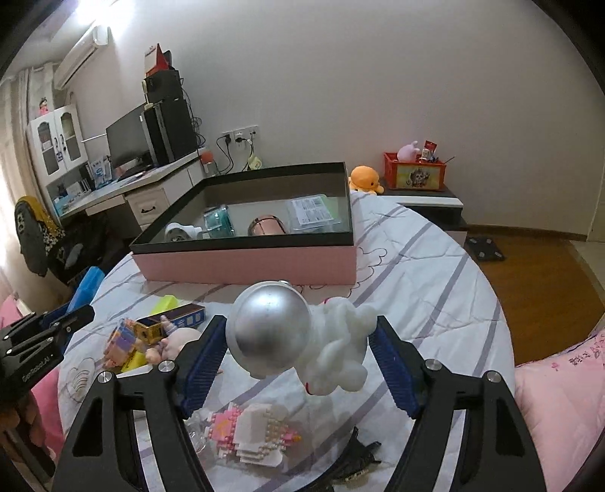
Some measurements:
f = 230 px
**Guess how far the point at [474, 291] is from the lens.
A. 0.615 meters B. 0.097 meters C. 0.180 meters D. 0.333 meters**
C

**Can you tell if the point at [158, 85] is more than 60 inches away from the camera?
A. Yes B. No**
B

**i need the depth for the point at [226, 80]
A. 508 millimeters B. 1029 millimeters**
B

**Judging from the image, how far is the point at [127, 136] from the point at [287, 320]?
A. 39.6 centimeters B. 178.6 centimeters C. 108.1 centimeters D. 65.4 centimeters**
B

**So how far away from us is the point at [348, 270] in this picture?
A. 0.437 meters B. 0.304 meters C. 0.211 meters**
C

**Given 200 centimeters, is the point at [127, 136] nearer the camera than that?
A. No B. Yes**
B

